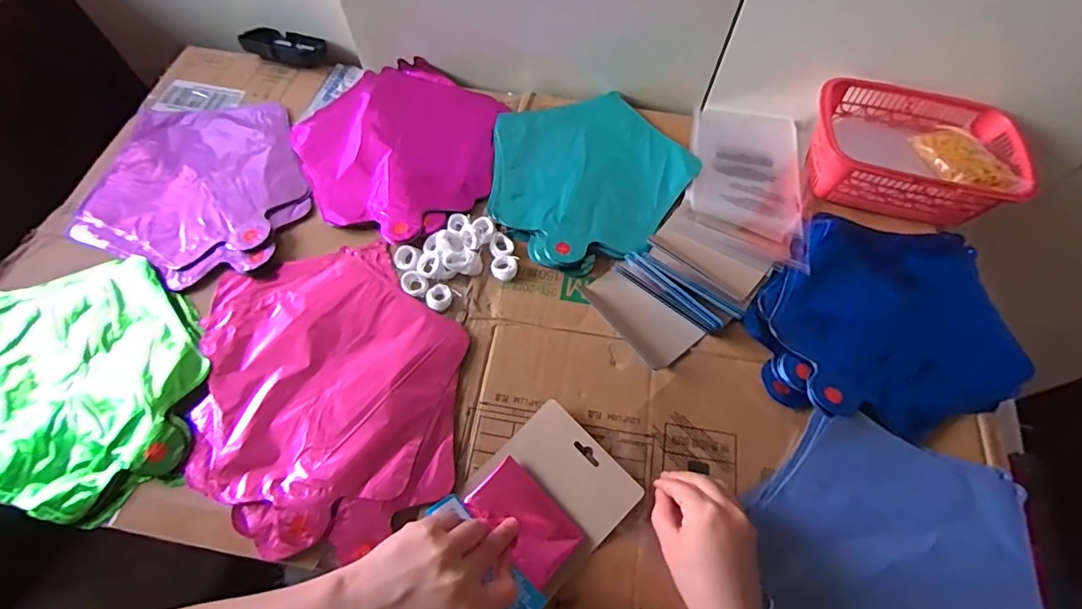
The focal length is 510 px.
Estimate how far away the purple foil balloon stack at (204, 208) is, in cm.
56.6
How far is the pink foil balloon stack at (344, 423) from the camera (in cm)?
46.5
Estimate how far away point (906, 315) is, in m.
0.488
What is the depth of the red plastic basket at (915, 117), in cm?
57.2
